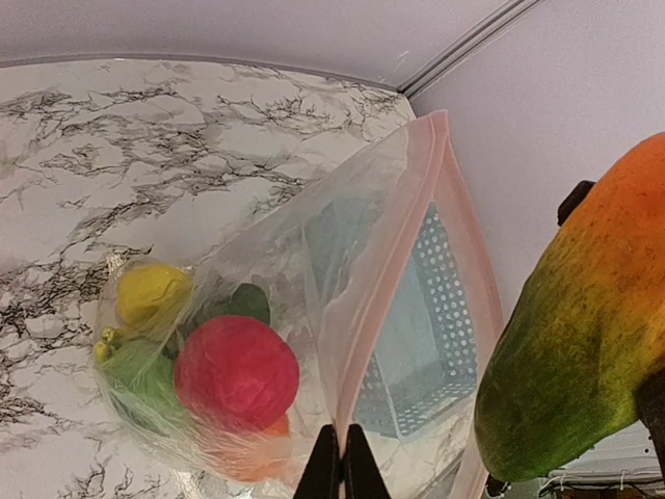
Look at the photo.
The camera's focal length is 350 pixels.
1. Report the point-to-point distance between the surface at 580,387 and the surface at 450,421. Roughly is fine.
around 20 inches
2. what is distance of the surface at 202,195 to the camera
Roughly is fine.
around 15 inches
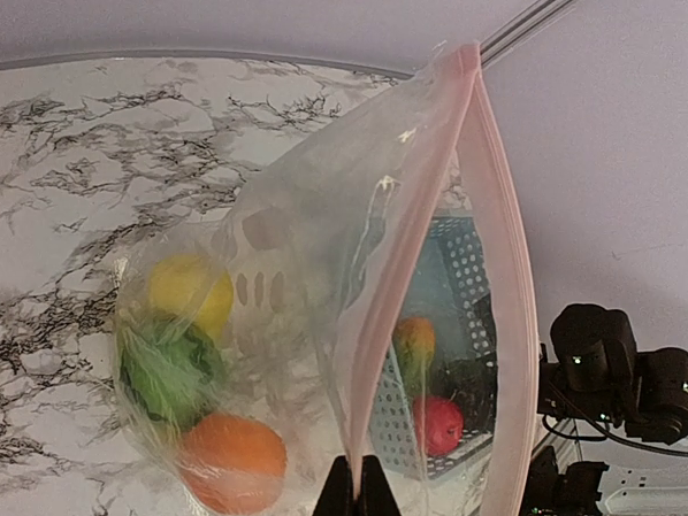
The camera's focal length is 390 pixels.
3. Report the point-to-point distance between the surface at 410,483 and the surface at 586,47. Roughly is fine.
around 29 inches
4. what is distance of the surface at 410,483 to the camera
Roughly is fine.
around 16 inches
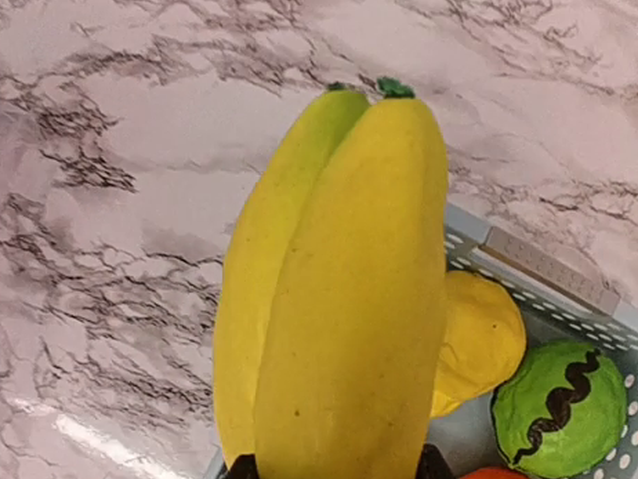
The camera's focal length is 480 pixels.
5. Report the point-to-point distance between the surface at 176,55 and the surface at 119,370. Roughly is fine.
around 9 inches
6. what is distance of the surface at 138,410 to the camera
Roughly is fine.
around 12 inches
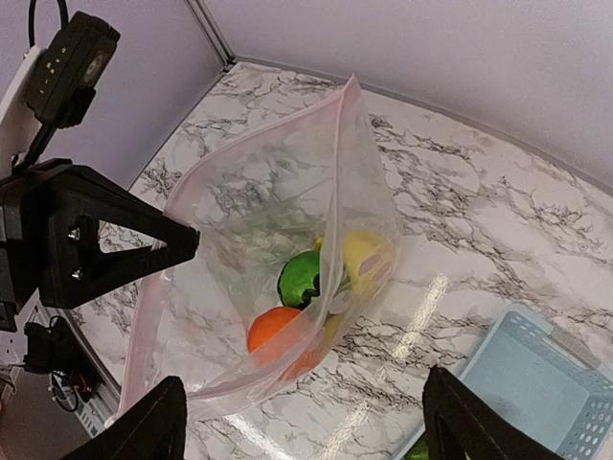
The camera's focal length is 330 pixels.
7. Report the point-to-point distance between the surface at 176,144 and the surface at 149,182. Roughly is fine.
around 4 inches
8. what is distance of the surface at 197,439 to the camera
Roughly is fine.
around 16 inches
